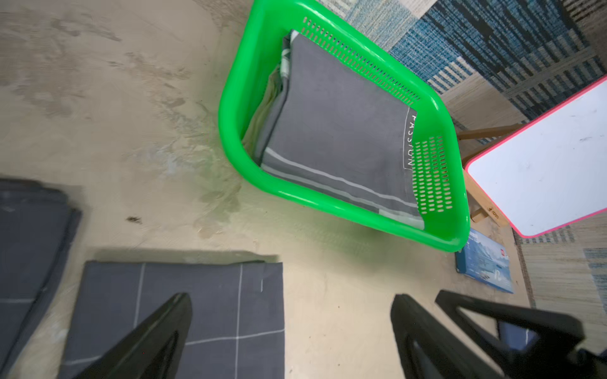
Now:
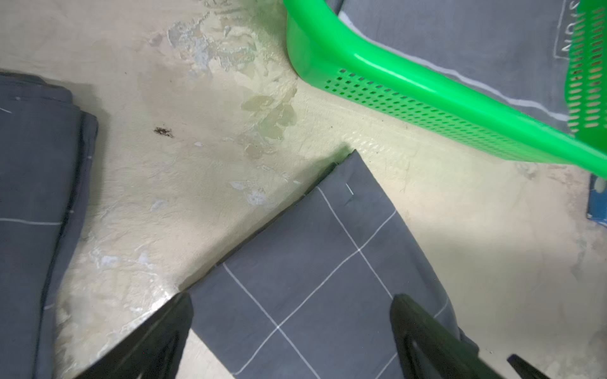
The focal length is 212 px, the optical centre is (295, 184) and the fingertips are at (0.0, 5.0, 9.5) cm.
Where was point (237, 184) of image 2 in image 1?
[190, 258]
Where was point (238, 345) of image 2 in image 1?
out of view
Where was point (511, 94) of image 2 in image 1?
[380, 191]
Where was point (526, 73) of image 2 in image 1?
[387, 178]
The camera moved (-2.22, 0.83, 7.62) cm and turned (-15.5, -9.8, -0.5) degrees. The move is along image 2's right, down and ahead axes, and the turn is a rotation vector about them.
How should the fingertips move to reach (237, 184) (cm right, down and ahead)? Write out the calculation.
Match in image 1: (190, 258)
Lens distortion: small, but non-square pixels can throw off triangulation
Depth by eye ≈ 17.4 cm
Right of the camera = (x - centre x) × depth / focal length = (237 - 295) × 17.4 / 212 = -4.8 cm
Down from the camera = (y - centre y) × depth / focal length = (184 - 184) × 17.4 / 212 = 0.0 cm
From the fingertips = (right, down, depth) - fingertips = (-4.8, 0.0, 17.4) - (0.0, 5.0, 9.5) = (-4.8, -5.0, 7.9) cm
Is that point where the fingertips would close? no
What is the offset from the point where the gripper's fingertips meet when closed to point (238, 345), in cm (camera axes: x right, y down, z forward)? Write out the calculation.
Match in image 1: out of view, so can't triangulate
Depth by eye ≈ 15.7 cm
Right of the camera ≈ -4.1 cm
Down from the camera ≈ 11.2 cm
From the fingertips = (right, down, depth) - fingertips = (-4.1, 11.2, 15.7) - (0.0, 5.0, 9.5) = (-4.1, 6.2, 6.2) cm
Is that point where the fingertips would close? no
